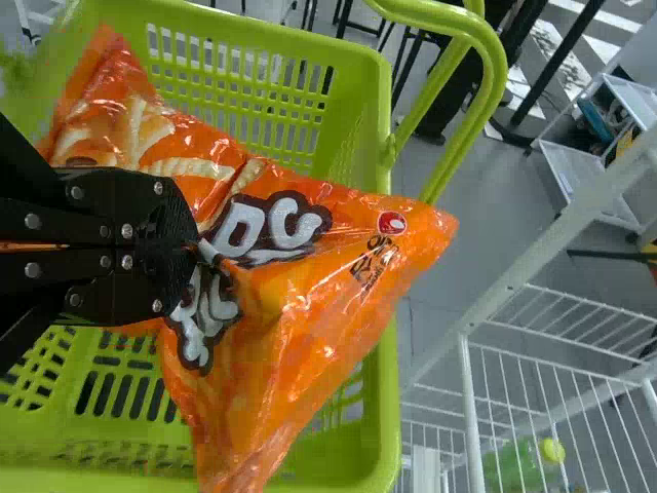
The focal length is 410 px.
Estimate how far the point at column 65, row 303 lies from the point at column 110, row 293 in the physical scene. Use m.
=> 0.017 meters
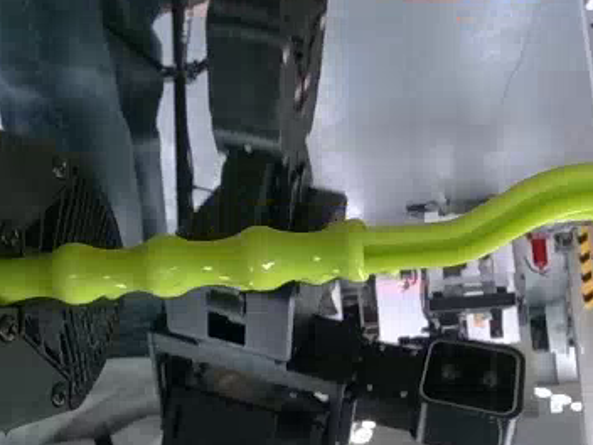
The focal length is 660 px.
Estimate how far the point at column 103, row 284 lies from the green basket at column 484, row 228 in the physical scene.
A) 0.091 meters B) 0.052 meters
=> A)
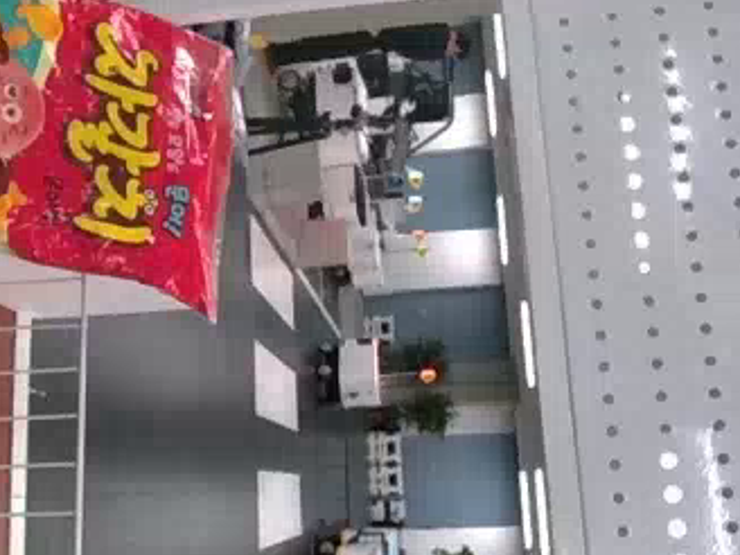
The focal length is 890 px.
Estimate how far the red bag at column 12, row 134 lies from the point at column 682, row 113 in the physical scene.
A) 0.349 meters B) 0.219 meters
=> A)
